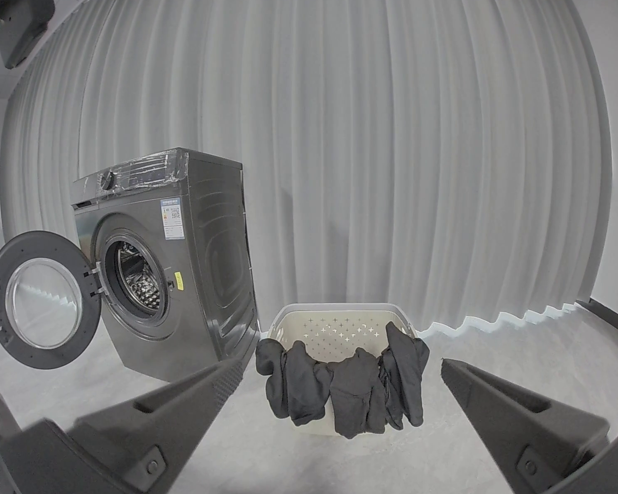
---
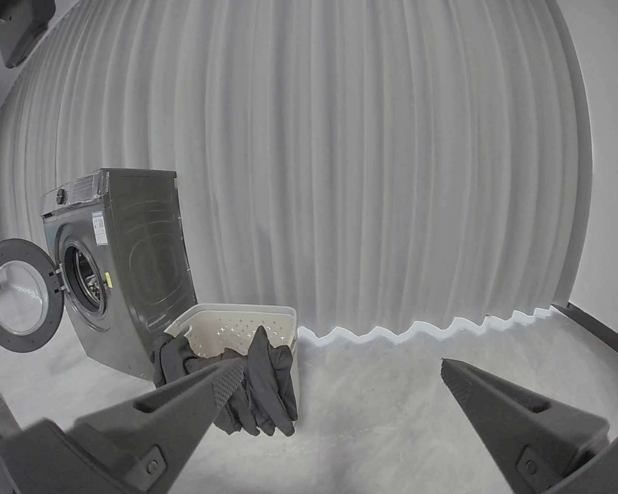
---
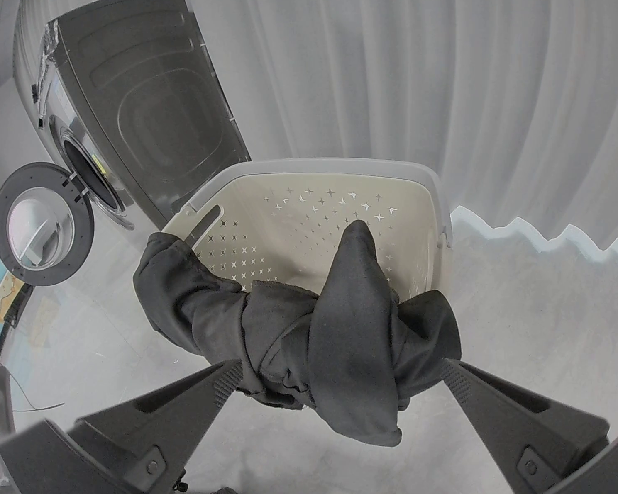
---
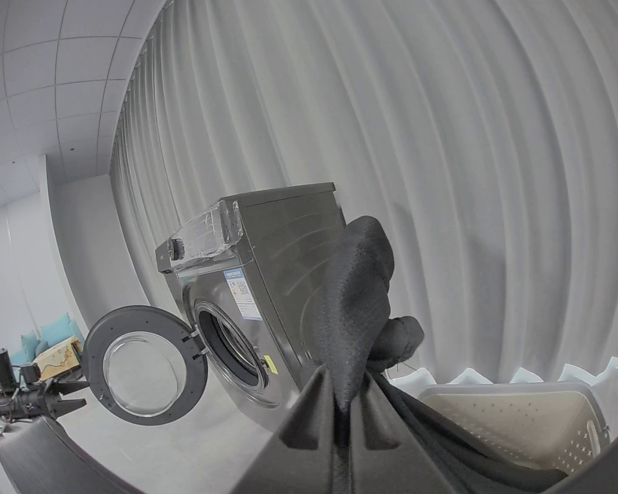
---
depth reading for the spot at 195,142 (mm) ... 1106
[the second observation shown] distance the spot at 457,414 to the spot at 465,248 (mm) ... 685
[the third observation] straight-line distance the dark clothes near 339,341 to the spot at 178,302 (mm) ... 203
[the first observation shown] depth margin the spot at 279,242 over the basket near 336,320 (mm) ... 335
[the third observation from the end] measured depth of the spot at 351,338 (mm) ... 1032
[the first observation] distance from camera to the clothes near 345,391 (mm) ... 401
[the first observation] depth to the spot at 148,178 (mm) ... 517
